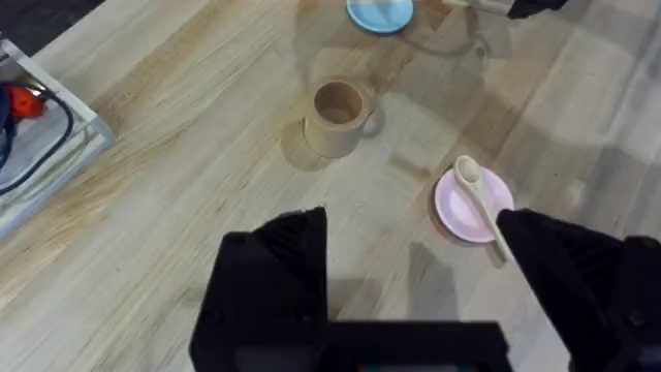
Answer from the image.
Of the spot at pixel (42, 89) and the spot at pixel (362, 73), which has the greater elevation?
The spot at pixel (42, 89)
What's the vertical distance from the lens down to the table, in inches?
13.7 in
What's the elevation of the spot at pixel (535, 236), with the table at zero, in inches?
7.4 in
